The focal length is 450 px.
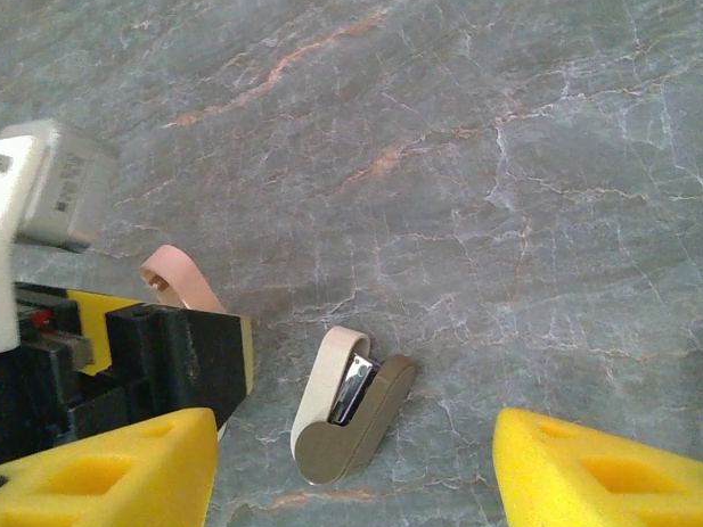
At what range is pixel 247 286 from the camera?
10.30 inches

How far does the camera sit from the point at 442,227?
0.222 m

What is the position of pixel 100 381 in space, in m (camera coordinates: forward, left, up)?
(0.150, 0.085, -0.040)

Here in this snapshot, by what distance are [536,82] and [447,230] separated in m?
0.088

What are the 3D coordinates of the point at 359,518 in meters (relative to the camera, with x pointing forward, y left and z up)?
(0.202, -0.004, -0.117)

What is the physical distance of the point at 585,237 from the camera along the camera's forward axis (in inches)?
7.65

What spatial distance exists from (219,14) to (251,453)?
1.031 feet

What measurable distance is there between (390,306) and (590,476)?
0.158m

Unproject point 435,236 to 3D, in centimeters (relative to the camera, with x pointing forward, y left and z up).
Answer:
(22.2, -4.2, 1.4)

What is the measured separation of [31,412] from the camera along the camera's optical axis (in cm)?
14.0

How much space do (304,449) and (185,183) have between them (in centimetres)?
19.9

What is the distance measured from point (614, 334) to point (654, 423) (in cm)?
3.6

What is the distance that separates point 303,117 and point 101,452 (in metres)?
0.240

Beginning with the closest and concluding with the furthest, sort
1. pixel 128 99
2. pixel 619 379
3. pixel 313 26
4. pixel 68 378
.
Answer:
pixel 68 378 → pixel 619 379 → pixel 313 26 → pixel 128 99

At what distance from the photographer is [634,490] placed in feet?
0.232

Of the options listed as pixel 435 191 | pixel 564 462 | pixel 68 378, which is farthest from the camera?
pixel 435 191

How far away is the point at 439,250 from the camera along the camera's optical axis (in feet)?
0.721

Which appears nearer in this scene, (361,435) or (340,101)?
(361,435)

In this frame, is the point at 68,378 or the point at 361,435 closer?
the point at 68,378

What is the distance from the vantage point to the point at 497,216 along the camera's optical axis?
0.213 m

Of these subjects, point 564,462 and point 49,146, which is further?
point 49,146

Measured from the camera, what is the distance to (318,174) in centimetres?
26.2

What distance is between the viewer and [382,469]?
0.204 metres
